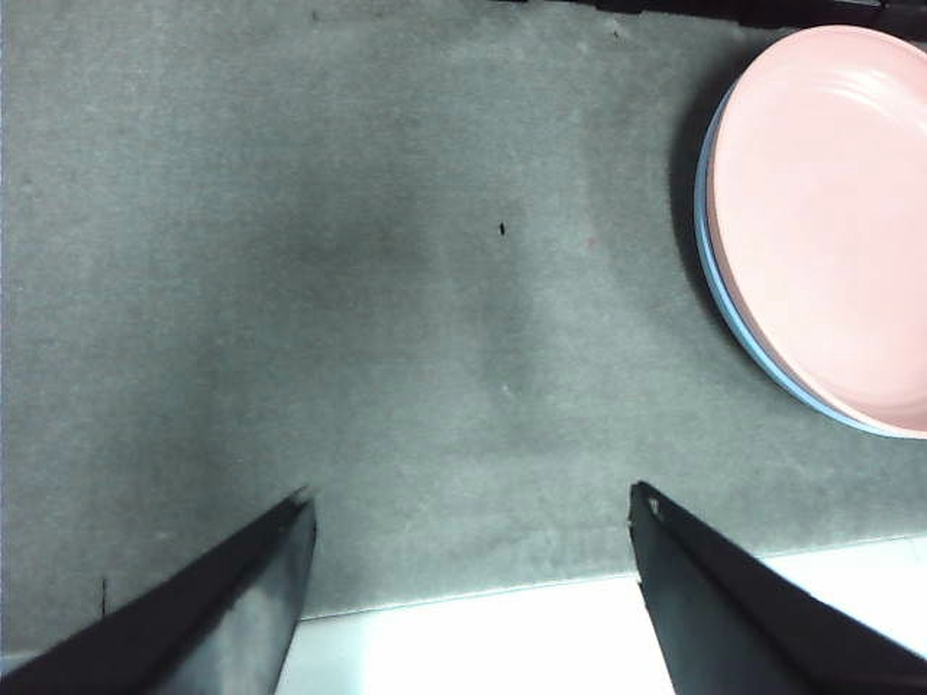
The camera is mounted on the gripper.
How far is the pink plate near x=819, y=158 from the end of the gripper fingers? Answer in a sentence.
Distance from the claw tips to the pink plate near x=819, y=158 is estimated at 30.1 cm.
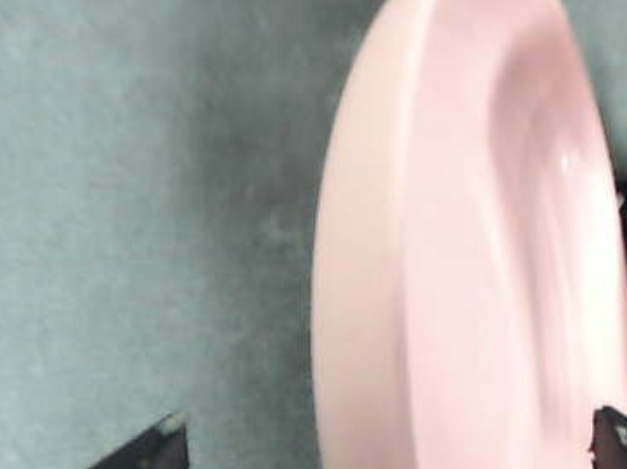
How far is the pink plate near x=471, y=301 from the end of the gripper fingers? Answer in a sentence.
Distance from the claw tips to the pink plate near x=471, y=301 is estimated at 10.8 cm.
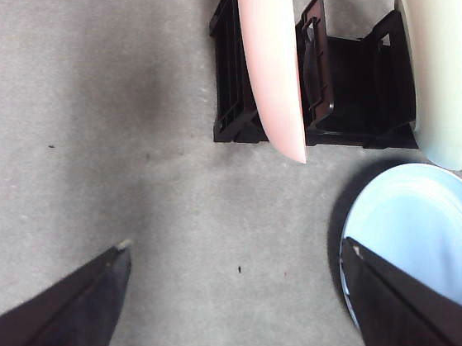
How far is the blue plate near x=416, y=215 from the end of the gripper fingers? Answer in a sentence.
Distance from the claw tips to the blue plate near x=416, y=215 is estimated at 31.9 cm.
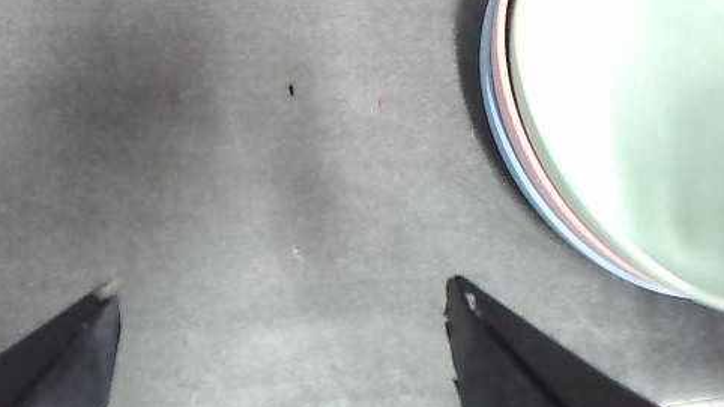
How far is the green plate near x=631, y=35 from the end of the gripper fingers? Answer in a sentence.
Distance from the claw tips to the green plate near x=631, y=35 is estimated at 31.0 cm.
